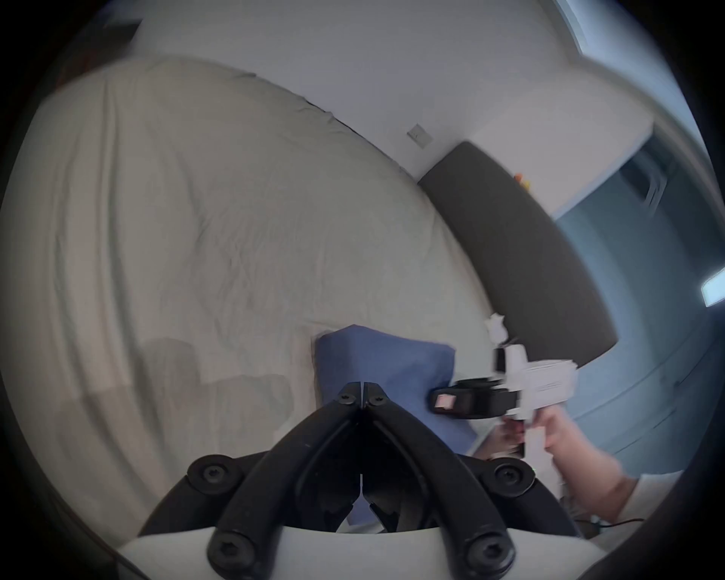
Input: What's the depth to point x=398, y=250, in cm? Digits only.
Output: 47.5
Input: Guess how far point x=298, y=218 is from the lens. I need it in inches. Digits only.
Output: 11.4
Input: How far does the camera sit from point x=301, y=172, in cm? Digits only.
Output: 36.9
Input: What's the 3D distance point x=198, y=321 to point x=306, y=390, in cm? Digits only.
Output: 11.2
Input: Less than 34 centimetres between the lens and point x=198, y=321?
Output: Yes.
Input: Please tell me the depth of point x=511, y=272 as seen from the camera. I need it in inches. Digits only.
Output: 33.2
